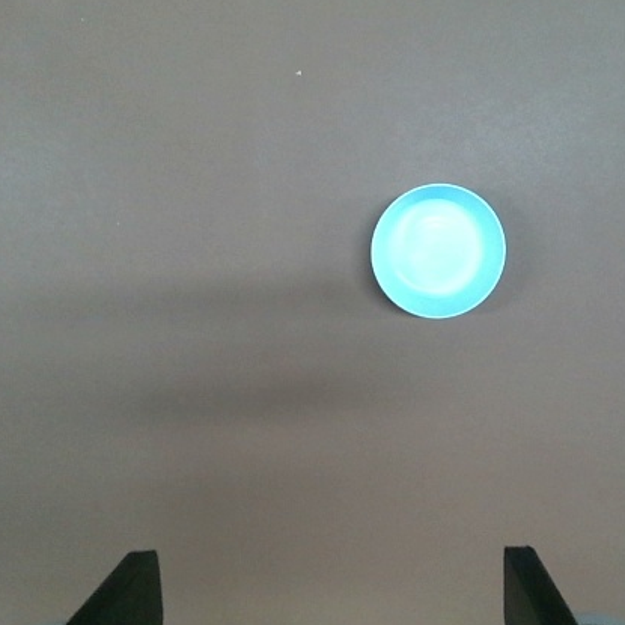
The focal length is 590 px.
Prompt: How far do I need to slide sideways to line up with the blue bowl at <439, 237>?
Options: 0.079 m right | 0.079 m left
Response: 0.079 m right

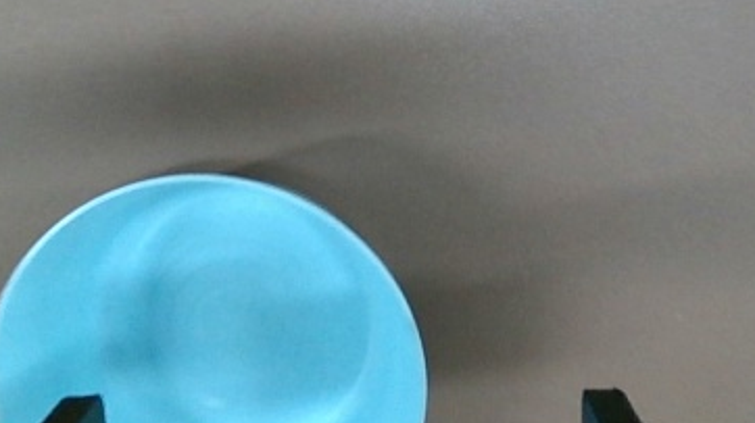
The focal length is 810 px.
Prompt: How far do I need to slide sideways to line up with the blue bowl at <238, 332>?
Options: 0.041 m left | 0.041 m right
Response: 0.041 m left

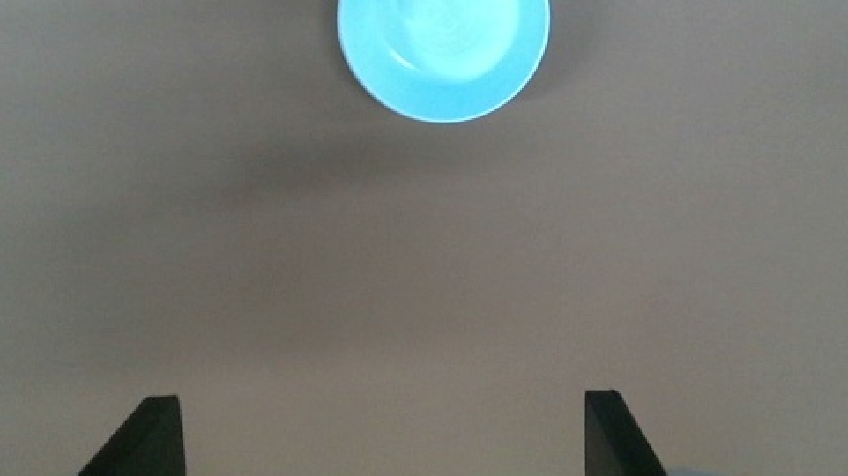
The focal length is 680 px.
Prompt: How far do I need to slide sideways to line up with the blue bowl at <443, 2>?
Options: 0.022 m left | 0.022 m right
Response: 0.022 m right

